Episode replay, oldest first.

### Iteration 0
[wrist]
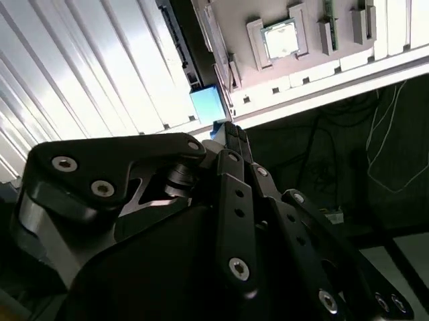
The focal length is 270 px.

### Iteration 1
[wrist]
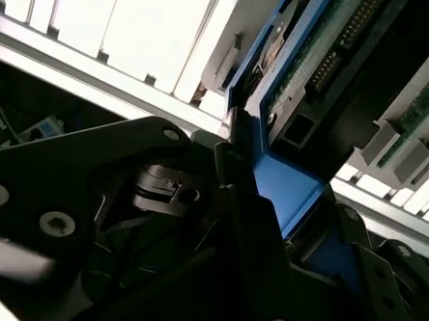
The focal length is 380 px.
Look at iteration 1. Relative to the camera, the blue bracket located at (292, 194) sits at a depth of 124 millimetres.

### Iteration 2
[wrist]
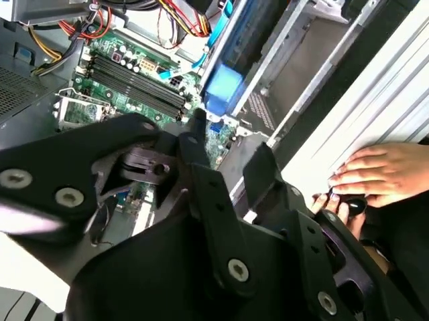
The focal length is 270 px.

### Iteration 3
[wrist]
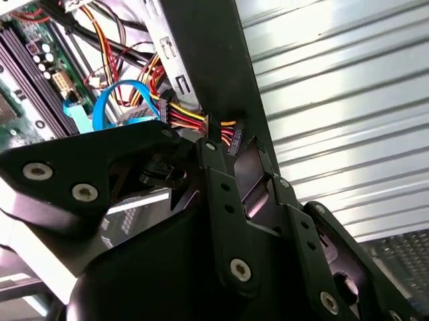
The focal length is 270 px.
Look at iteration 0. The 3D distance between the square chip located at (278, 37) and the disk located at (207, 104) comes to 161 millimetres.
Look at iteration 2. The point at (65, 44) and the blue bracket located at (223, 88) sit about 256 millimetres from each other.
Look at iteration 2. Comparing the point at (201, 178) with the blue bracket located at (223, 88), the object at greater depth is the blue bracket located at (223, 88).
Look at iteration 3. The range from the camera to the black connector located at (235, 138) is 158 millimetres.
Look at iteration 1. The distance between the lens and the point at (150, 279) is 73 millimetres.
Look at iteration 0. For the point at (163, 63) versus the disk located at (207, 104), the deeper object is the point at (163, 63).
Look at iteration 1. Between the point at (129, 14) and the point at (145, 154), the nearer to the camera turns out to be the point at (145, 154).
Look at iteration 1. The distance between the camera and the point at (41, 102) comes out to 1248 millimetres.
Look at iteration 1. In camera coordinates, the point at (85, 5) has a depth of 292 millimetres.
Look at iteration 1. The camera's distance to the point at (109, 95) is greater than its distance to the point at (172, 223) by 211 millimetres.
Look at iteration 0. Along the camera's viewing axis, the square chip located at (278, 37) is 299 millimetres out.
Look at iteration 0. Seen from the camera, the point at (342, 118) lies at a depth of 1264 millimetres.
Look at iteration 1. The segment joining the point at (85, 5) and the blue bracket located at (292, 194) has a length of 241 millimetres.
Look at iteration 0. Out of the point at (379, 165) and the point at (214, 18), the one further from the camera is the point at (379, 165).
